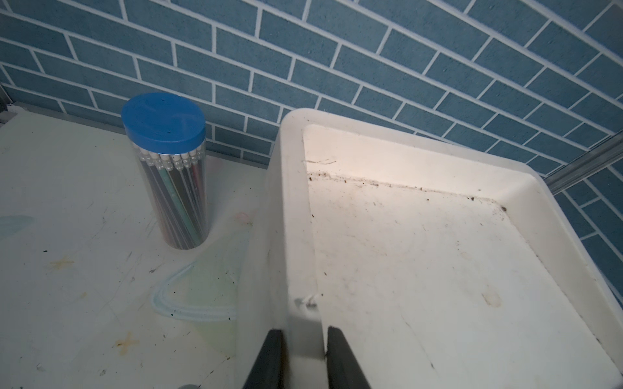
Input: Where is the blue lid vertically relative to where my hand is pointing, in the wrist camera image?
Output: Up 7 cm
Input: Give me the side offset to the blue lid, measured from the fingertips.
Output: Left 13 cm
Input: Distance from the jaw tips to the blue lid along the approach axis?
Output: Roughly 15 cm
